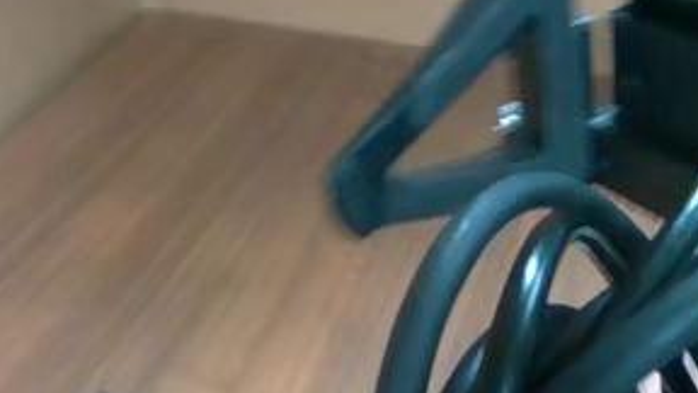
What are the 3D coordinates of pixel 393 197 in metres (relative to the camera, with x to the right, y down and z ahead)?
(0.010, 0.000, 0.171)

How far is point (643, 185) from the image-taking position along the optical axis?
18.1 centimetres

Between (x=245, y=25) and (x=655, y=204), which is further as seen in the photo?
(x=245, y=25)

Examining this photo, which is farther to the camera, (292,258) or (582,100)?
(292,258)

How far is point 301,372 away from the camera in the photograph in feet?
1.848

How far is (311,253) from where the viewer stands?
651 millimetres

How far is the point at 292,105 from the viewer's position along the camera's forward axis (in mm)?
816

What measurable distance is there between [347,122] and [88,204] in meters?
0.253

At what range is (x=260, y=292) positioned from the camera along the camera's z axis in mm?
624

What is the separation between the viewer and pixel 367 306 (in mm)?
605

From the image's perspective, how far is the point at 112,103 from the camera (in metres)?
0.833

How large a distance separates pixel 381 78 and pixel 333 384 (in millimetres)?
393

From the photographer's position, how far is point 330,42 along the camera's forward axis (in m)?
0.909

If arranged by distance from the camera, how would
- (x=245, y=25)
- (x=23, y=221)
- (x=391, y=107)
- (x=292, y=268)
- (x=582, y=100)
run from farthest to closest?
1. (x=245, y=25)
2. (x=23, y=221)
3. (x=292, y=268)
4. (x=582, y=100)
5. (x=391, y=107)

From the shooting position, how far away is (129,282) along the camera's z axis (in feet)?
2.096

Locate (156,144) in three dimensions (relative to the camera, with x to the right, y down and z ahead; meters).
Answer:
(-0.183, -0.050, 0.775)

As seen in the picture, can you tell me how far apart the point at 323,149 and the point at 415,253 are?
16.5cm

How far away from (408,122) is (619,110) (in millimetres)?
58

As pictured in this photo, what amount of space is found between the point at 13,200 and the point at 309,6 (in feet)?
1.267

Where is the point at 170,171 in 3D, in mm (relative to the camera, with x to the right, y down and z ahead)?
(-162, -24, 744)

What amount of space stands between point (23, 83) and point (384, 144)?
2.464ft

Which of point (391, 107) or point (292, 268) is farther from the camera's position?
point (292, 268)

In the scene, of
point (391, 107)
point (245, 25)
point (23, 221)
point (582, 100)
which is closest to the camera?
point (391, 107)
